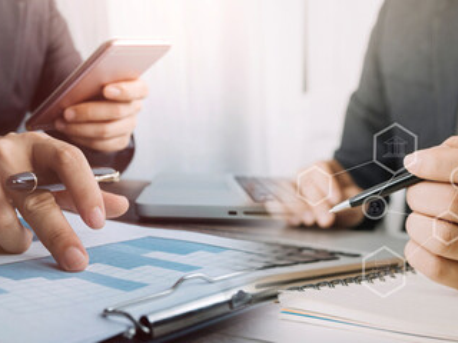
Checking: how far is the smartphone at x=98, y=76 from my camera right now? Answer: ~22.4 in
Checking: how far is the spot at x=213, y=129 from my camera right now? Answer: ~24.4 in
Checking: how far is the laptop computer at x=209, y=196 from my camera right now? Answer: ~25.3 in
Checking: how far is the spot at x=261, y=29 from my camera right now? Answer: ~24.7 in
